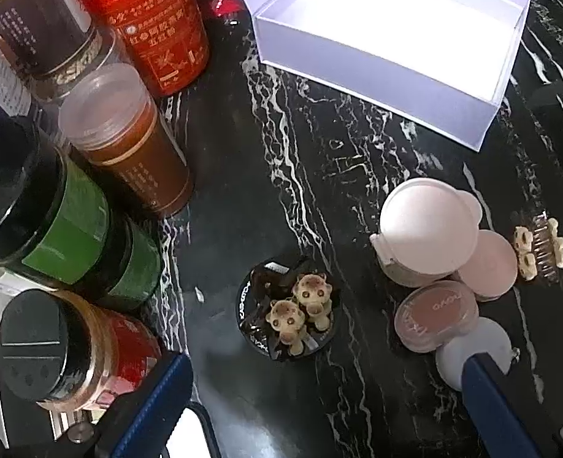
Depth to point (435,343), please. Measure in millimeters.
Roughly 209 millimeters.
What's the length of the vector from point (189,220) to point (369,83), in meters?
It's about 0.191 meters.
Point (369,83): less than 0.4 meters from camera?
Yes
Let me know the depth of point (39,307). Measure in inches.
That's 6.5 inches.
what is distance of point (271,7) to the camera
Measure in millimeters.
It's 311 millimeters away.
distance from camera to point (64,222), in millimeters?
About 168 millimeters from the camera.
